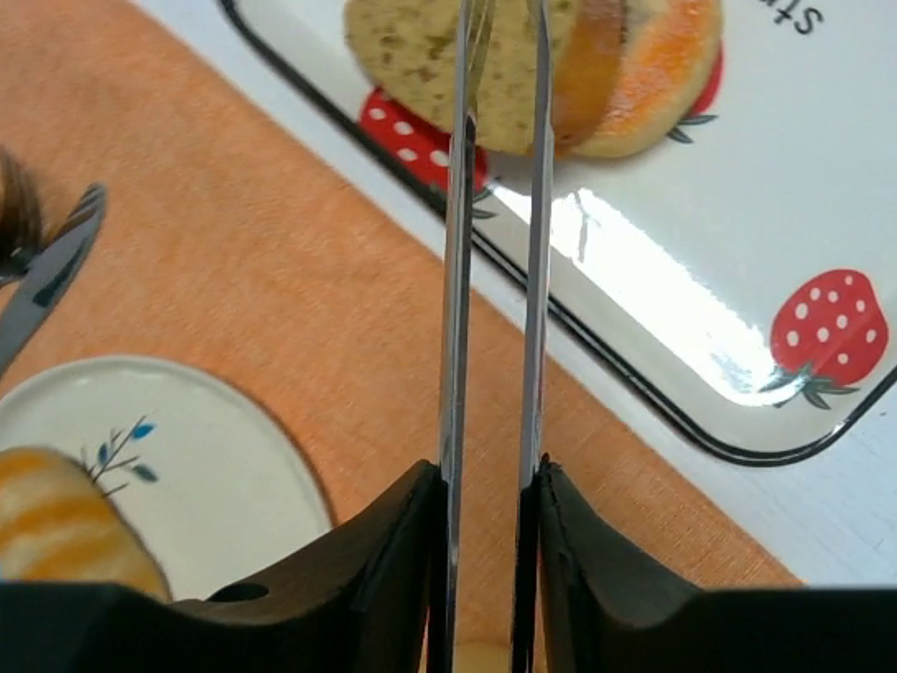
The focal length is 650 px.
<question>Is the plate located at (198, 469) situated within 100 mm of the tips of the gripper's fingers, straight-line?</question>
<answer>No.</answer>
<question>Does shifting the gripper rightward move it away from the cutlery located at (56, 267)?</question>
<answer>Yes.</answer>
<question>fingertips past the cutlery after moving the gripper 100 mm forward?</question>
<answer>No.</answer>
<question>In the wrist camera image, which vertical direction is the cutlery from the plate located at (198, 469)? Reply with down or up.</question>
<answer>Up.</answer>
